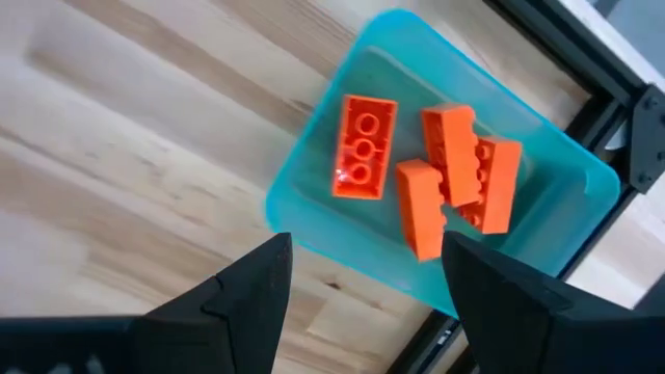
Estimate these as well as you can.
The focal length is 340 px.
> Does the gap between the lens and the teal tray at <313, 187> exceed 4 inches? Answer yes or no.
Yes.
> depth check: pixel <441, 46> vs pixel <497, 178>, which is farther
pixel <497, 178>
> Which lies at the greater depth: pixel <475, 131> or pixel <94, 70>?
pixel <475, 131>
